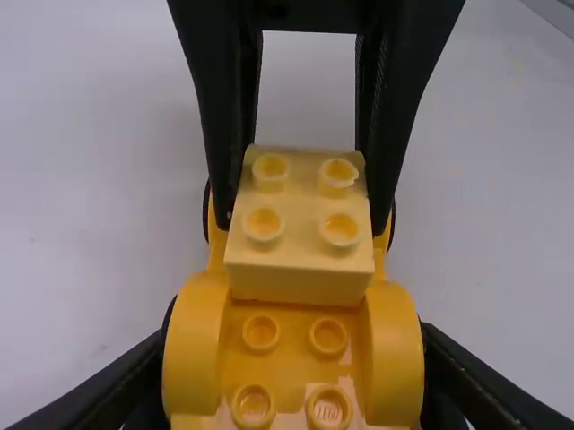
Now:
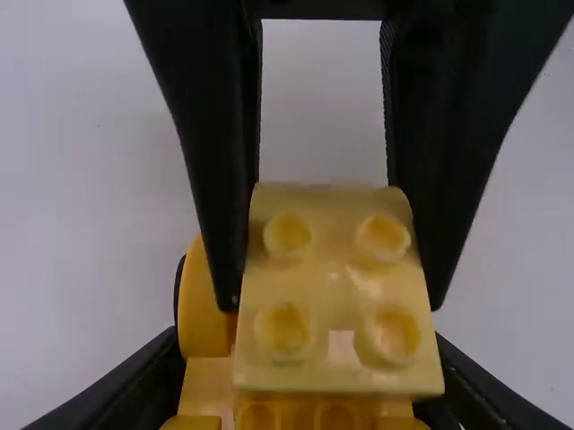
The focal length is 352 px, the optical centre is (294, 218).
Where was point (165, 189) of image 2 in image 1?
[178, 145]
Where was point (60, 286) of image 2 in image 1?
[90, 206]
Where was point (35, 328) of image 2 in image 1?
[70, 232]
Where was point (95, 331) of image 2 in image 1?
[117, 236]
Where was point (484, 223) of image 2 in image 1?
[442, 179]
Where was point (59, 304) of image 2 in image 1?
[89, 218]
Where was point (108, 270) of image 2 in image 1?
[129, 197]
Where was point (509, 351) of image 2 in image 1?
[452, 266]
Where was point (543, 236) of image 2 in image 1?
[491, 191]
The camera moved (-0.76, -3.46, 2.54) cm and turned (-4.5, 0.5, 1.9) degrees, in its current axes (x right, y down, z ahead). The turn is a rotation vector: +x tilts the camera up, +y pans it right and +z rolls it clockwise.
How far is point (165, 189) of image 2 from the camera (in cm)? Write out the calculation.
Same point in image 1: (178, 145)
Lens distortion: small
Corrected for the turn = (178, 145) rotated by (4.5, -0.5, -1.9) degrees = (169, 119)
Shift in y = 119 − 189 = -70 px
Pixels from centre = 119 − 218 = -99 px
Depth = (focal length × move down − pixels from centre × move ahead) / shift = (352 × (-3.46) − (-99) × 2.54) / (-70) = (-1217.92 − (-251.46)) / (-70) = -966.46 / (-70) = 13.8 cm
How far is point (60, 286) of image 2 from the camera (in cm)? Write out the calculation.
Same point in image 1: (90, 206)
Lens distortion: small
Corrected for the turn = (90, 206) rotated by (4.5, -0.5, -1.9) degrees = (84, 185)
Shift in y = 185 − 286 = -101 px
Pixels from centre = 185 − 218 = -33 px
Depth = (focal length × move down − pixels from centre × move ahead) / shift = (352 × (-3.46) − (-33) × 2.54) / (-101) = (-1217.92 − (-83.82)) / (-101) = -1134.1 / (-101) = 11.2 cm
